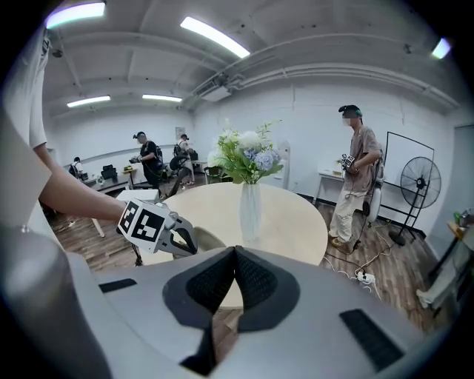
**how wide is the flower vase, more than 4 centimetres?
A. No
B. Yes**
B

